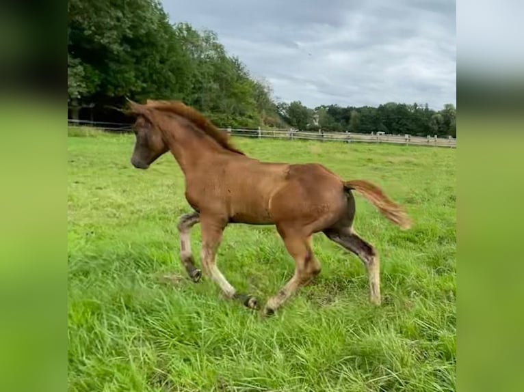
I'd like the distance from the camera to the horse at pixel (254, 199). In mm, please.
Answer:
4169 millimeters
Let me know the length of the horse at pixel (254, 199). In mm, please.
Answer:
1650 millimeters
